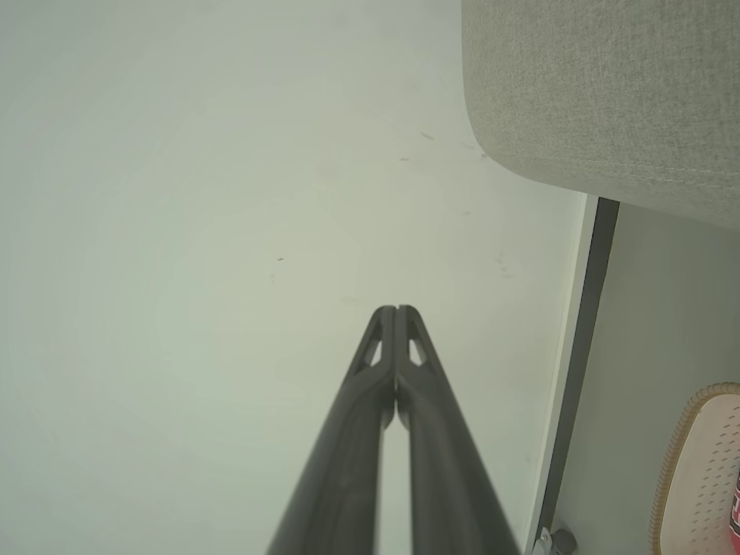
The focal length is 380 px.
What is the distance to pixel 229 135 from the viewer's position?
543 mm

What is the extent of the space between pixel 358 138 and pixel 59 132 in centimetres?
40.0

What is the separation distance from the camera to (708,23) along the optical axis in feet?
0.367

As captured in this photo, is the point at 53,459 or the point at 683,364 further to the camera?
the point at 53,459

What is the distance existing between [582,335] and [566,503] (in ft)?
1.570

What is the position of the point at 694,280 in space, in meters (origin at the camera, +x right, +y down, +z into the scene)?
(0.454, 0.005, 0.475)

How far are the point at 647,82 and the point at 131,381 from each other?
82.9 centimetres

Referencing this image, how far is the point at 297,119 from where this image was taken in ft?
1.760

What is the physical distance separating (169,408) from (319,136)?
577 millimetres

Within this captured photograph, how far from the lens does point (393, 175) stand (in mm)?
570

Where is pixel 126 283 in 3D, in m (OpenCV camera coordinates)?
(-0.384, 0.010, 0.627)

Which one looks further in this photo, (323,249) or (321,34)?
(323,249)

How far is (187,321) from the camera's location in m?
0.666

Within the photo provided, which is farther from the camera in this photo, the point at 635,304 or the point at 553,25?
the point at 635,304

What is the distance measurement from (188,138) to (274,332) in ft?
1.101

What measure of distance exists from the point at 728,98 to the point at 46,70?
688mm

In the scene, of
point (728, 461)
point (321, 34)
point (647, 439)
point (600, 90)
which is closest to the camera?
point (600, 90)

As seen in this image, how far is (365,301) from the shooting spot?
2.171ft

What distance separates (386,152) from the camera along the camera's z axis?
555 mm

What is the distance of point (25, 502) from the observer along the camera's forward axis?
0.799 m

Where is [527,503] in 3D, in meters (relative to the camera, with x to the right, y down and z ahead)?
(0.409, 0.591, 0.930)

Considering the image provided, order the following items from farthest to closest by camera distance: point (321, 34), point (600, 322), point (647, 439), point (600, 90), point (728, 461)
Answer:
point (600, 322) → point (647, 439) → point (321, 34) → point (728, 461) → point (600, 90)

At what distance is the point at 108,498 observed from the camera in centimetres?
83.1
